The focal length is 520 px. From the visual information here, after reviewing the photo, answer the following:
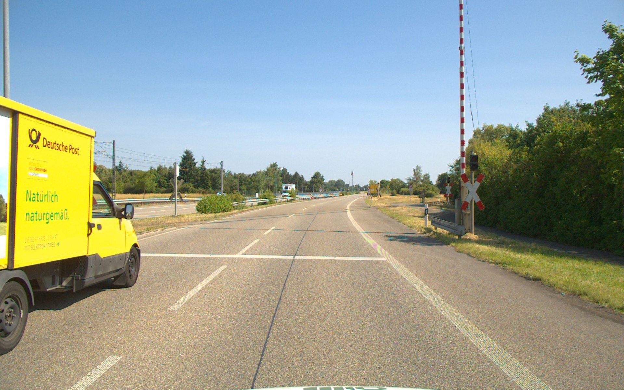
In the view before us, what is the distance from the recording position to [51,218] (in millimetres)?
5493

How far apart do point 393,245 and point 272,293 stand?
784 cm

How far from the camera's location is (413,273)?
10.1 m

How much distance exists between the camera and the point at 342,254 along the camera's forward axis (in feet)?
42.5

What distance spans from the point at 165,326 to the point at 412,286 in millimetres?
4366

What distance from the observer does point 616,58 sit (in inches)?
631

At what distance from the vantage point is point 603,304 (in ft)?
24.2

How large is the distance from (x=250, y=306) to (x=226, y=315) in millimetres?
531

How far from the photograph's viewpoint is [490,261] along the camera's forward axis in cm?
1202

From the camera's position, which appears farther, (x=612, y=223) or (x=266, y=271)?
(x=612, y=223)

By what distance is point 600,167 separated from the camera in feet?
61.7

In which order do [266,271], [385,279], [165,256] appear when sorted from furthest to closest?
[165,256] > [266,271] > [385,279]

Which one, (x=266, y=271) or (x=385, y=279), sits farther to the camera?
(x=266, y=271)

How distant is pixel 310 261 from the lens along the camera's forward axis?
1169cm

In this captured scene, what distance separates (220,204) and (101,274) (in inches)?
1242

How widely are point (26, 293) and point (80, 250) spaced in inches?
35.8

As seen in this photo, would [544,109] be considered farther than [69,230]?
Yes

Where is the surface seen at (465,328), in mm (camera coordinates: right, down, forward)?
(1705, 1504, 6046)

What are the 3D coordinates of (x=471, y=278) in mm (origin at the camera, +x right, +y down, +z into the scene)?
(2846, 1516, 9686)

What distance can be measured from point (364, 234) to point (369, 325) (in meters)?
12.8

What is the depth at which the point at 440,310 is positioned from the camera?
6978 mm

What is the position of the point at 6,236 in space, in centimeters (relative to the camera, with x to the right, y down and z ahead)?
(-278, 38, 470)

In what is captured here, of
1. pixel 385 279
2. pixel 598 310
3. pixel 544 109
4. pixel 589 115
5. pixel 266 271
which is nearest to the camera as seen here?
pixel 598 310
